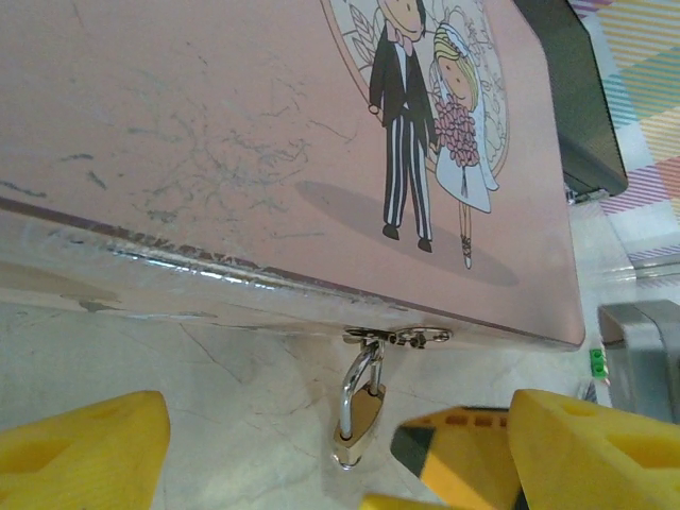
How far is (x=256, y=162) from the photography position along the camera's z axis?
0.257 ft

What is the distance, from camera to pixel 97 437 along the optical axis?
0.227 ft

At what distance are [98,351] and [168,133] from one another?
0.304 feet

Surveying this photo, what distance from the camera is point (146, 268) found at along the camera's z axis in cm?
6.5

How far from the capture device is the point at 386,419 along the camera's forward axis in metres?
0.22

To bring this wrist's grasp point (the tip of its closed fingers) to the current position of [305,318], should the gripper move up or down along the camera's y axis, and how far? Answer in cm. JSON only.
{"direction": "up", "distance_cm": 2.0}

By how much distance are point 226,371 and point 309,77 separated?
0.368 feet

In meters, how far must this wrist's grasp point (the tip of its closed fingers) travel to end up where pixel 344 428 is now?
0.09

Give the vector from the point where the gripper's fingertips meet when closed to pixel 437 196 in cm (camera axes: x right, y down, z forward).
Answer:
(3.0, -5.3, 3.0)

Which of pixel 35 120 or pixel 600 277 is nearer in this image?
pixel 35 120

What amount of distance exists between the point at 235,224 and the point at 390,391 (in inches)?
6.91

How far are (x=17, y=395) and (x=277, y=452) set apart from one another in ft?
0.31

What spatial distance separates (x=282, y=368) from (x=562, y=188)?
167mm

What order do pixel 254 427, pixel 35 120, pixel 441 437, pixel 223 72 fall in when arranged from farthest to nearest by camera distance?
pixel 441 437
pixel 254 427
pixel 223 72
pixel 35 120

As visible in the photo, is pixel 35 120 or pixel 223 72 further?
pixel 223 72

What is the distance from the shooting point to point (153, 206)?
6.3 cm

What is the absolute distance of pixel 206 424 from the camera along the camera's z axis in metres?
0.15

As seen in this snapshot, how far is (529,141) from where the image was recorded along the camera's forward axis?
191mm

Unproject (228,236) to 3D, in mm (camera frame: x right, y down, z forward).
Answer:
(-18, -3, 71)

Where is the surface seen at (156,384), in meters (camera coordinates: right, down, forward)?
(-0.060, 0.043, 0.140)

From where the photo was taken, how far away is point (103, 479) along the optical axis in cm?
6.9

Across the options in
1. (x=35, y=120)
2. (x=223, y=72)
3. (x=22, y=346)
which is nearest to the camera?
(x=35, y=120)

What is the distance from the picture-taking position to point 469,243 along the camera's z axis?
132mm

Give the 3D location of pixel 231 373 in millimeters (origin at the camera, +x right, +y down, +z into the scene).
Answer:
(-39, 45, 160)

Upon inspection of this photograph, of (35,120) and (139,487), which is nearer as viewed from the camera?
(35,120)

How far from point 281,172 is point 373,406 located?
0.12 metres

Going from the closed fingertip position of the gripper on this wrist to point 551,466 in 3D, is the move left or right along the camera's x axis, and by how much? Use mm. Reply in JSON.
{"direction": "right", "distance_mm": 40}
